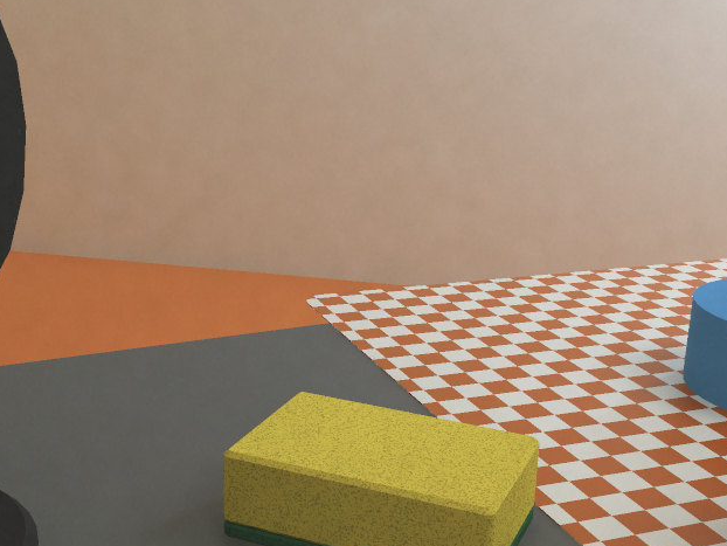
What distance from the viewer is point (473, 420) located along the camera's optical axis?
0.58m

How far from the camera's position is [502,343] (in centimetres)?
69.5

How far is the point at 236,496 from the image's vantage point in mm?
451

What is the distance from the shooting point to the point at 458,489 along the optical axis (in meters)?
0.42

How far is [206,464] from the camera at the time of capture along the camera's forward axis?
52.1 cm

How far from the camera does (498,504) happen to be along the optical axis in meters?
0.42

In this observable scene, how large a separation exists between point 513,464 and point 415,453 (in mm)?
39

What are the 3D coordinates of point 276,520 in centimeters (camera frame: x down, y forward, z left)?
(9.9, 44.7, 3.5)

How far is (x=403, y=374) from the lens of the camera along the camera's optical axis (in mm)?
638

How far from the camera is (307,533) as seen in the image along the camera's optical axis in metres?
0.44

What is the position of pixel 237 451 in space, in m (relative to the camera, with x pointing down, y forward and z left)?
(0.071, 0.449, 0.050)

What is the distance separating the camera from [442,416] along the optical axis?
583 mm

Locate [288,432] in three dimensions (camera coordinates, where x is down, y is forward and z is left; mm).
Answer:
(66, 469, 31)

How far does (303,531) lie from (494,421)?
166 millimetres
